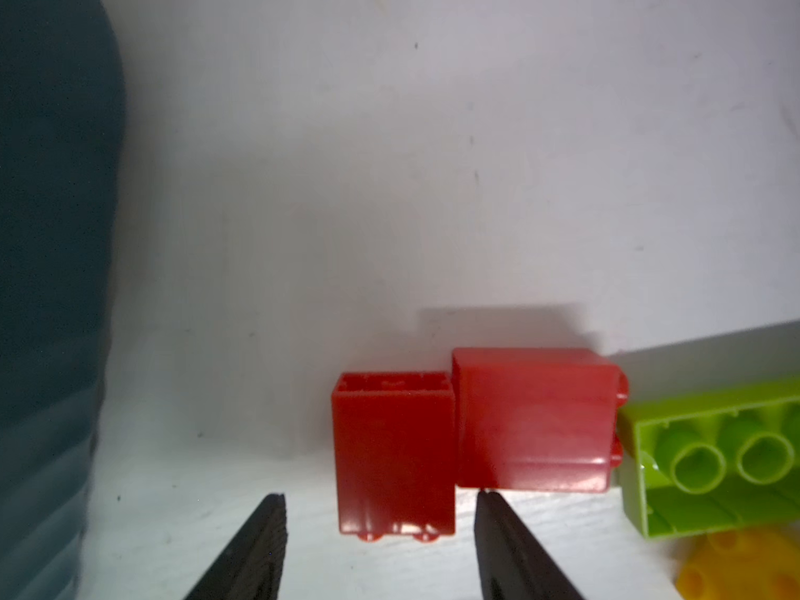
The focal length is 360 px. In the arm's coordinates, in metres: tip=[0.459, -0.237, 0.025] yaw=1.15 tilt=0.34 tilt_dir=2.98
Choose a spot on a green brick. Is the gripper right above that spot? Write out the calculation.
Green brick: pixel (761, 448)
Where the gripper would land: (381, 515)
Offset right in the image: about 0.098 m
Offset up in the image: about 0.019 m
Image right, in the arm's axes = (cos(yaw), sin(yaw)) = (cos(1.15), sin(1.15)) = (0.408, 0.913)
Image up, in the arm's axes = (-sin(yaw), cos(yaw)) = (-0.913, 0.408)
Move = offset right * image right + offset up * image up = 0.098 * (0.408, 0.913) + 0.019 * (-0.913, 0.408) = (0.023, 0.097) m
Goal = tip + move = (0.459, -0.237) + (0.023, 0.097) = (0.482, -0.140) m
Length of the move = sqrt(0.023^2 + 0.097^2) = 0.100 m
Lined up (within 0.02 m)? 0.100 >= 0.02, so no
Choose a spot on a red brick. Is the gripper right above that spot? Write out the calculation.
Red brick: pixel (394, 454)
Where the gripper would land: (381, 515)
Offset right in the image: about 0.003 m
Offset up in the image: about 0.017 m
Image right, in the arm's axes = (cos(yaw), sin(yaw)) = (cos(1.15), sin(1.15)) = (0.408, 0.913)
Image up, in the arm's axes = (-sin(yaw), cos(yaw)) = (-0.913, 0.408)
Move = offset right * image right + offset up * image up = 0.003 * (0.408, 0.913) + 0.017 * (-0.913, 0.408) = (-0.014, 0.010) m
Goal = tip + move = (0.459, -0.237) + (-0.014, 0.010) = (0.445, -0.227) m
Length of the move = sqrt((-0.014)^2 + 0.010^2) = 0.017 m
Lined up (within 0.02 m)? 0.017 < 0.02, so yes
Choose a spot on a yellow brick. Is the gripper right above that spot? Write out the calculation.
Yellow brick: pixel (761, 585)
Where the gripper would land: (381, 515)
Offset right in the image: about 0.093 m
Offset up in the image: about -0.009 m
Image right, in the arm's axes = (cos(yaw), sin(yaw)) = (cos(1.15), sin(1.15)) = (0.408, 0.913)
Image up, in the arm's axes = (-sin(yaw), cos(yaw)) = (-0.913, 0.408)
Move = offset right * image right + offset up * image up = 0.093 * (0.408, 0.913) + (-0.009) * (-0.913, 0.408) = (0.046, 0.081) m
Goal = tip + move = (0.459, -0.237) + (0.046, 0.081) = (0.505, -0.156) m
Length of the move = sqrt(0.046^2 + 0.081^2) = 0.093 m
Lined up (within 0.02 m)? 0.093 >= 0.02, so no
